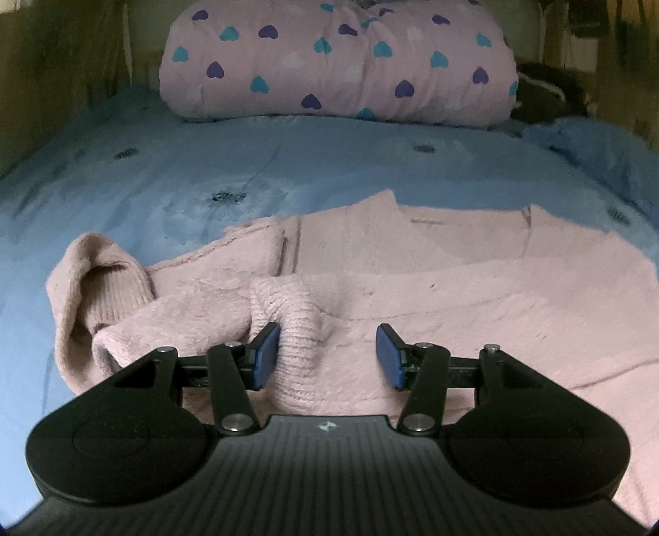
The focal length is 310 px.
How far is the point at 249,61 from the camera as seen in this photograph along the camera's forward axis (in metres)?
0.544

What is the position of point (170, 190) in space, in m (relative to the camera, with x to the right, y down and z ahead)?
(-0.210, -0.092, 0.361)

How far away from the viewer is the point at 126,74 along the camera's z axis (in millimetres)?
974

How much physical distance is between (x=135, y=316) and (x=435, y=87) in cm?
67.0

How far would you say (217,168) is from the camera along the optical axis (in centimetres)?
41.9

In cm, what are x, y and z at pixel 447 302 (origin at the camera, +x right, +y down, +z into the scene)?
(8.4, 3.0, 20.7)

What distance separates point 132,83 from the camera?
40.88 inches

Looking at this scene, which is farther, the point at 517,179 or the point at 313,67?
the point at 313,67

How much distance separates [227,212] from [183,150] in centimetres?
29.3

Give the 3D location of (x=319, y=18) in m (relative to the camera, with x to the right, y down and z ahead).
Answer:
(-0.023, -0.533, 0.527)

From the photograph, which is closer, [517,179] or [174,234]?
[174,234]

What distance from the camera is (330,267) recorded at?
0.239 meters

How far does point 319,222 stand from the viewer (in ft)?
0.932

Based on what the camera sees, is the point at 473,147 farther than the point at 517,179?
Yes

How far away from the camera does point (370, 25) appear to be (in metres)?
0.525

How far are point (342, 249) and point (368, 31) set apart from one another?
55.5 centimetres

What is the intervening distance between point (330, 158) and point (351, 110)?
0.822 feet

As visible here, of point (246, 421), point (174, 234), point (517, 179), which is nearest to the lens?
point (246, 421)

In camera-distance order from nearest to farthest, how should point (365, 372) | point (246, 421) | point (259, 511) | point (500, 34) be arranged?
point (259, 511) → point (246, 421) → point (365, 372) → point (500, 34)

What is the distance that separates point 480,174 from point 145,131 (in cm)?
79.0

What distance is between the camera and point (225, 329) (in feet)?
0.484

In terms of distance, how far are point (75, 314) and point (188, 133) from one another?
56.3cm

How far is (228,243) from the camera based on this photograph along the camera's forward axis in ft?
0.727
